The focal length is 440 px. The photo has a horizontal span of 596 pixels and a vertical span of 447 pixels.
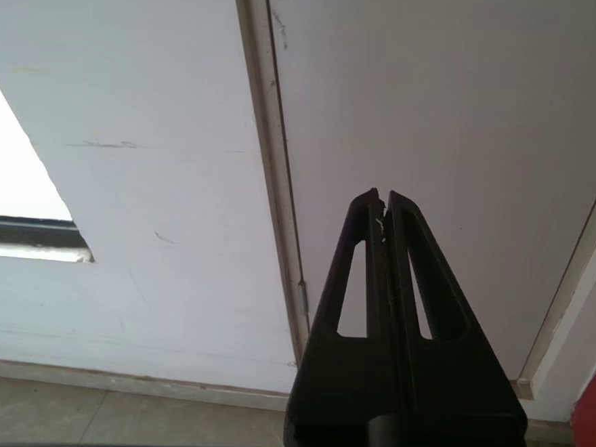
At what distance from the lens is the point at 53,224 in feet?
3.339

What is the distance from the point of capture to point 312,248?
857mm

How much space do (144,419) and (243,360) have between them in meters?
0.378

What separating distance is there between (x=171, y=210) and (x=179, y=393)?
67.6cm

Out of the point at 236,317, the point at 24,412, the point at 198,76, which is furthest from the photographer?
the point at 24,412

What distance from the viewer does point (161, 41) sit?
0.623 m

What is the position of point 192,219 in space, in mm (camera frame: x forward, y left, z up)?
(833, 192, 7)

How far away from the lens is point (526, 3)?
511 mm

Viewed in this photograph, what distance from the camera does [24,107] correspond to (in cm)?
74.5

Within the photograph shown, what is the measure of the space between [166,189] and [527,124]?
0.600m

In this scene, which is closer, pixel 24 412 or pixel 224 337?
pixel 224 337

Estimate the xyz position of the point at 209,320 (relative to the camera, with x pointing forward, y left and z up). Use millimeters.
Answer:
(1029, 198, -221)

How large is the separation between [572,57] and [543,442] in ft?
3.195

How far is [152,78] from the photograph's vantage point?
26.08 inches

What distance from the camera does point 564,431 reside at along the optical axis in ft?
3.349

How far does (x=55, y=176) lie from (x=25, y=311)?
0.514 m

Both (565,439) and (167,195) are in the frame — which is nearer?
(167,195)

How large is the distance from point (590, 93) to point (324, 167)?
40.2 centimetres

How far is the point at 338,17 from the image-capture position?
1.889ft

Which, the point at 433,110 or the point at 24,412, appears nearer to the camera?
the point at 433,110

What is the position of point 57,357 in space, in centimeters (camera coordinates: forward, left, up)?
(129.0, 66.3, -37.3)

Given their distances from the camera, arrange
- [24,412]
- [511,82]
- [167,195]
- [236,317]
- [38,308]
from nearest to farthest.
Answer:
1. [511,82]
2. [167,195]
3. [236,317]
4. [38,308]
5. [24,412]

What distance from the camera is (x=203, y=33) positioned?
0.603 meters
